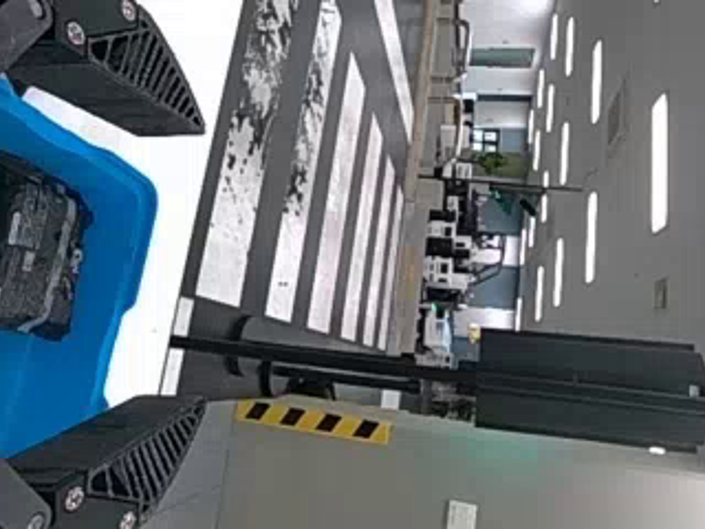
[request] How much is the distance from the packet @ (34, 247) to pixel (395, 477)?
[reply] Estimated: 2.14 metres.
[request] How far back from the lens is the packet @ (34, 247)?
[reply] 0.39 metres, roughly.
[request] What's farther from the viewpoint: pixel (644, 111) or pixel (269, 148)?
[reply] Pixel (644, 111) is more distant.
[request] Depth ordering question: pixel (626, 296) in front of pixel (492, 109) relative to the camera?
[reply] yes
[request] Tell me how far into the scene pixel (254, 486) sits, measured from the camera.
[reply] About 2.36 metres from the camera.
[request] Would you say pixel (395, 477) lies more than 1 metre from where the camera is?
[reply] yes
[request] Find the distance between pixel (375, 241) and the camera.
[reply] Estimated at 5.36 metres.
